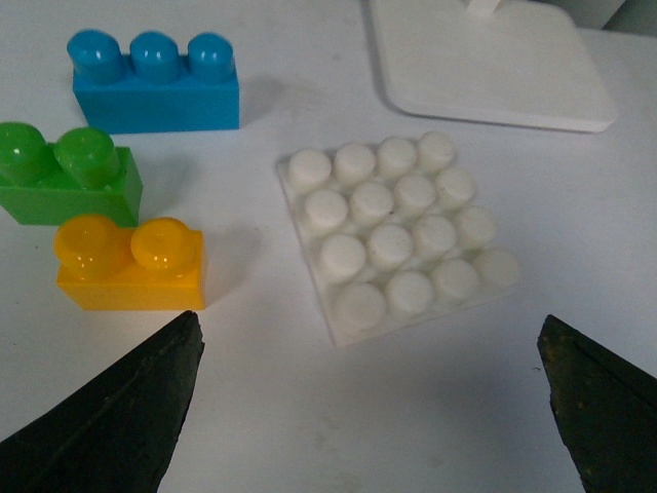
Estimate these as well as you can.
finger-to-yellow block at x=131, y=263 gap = 0.131 m
